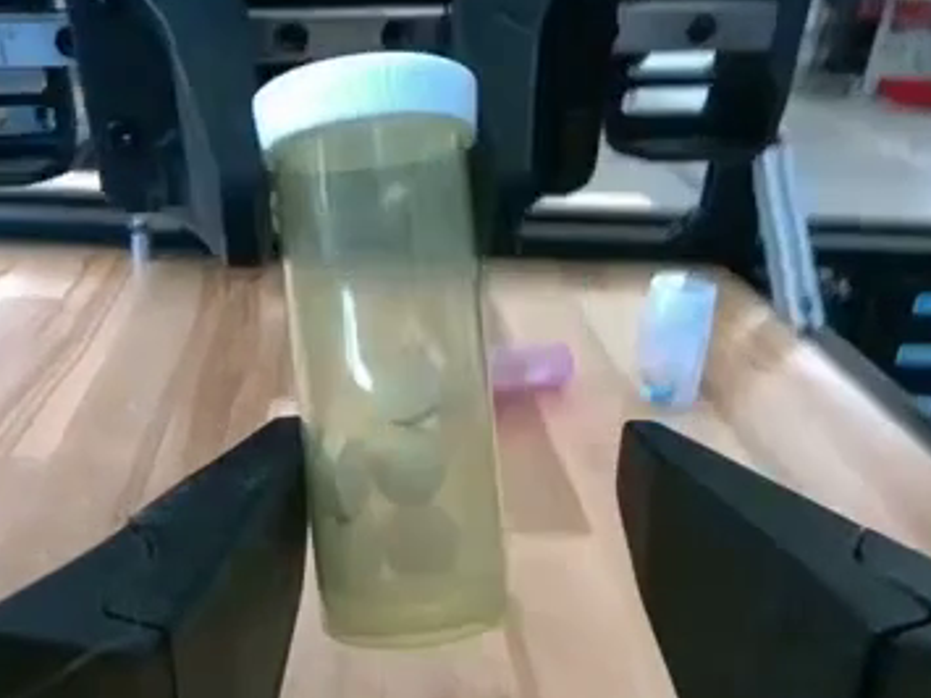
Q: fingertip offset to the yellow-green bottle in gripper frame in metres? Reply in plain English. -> To get to the yellow-green bottle: 0.011 m to the left, 0.014 m up and 0.011 m back.
